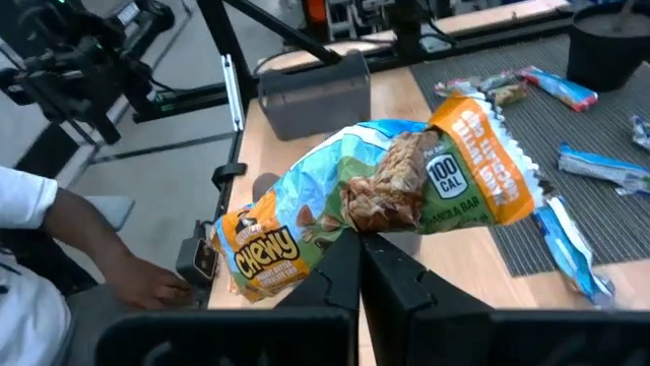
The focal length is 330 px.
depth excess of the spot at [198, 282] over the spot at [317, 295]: 0.38 m.
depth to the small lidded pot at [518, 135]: Not in frame.
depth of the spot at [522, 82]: 0.60 m.
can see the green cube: False.
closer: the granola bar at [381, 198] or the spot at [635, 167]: The granola bar at [381, 198].
